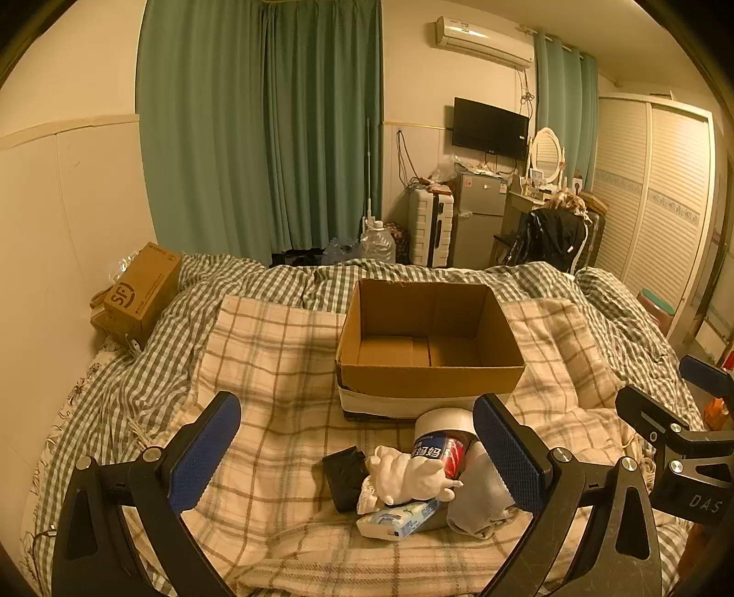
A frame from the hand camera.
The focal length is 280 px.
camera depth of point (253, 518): 24.5 cm
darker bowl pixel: not found
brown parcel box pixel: (141, 292)
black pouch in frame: yes
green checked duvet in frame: yes
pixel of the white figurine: (406, 476)
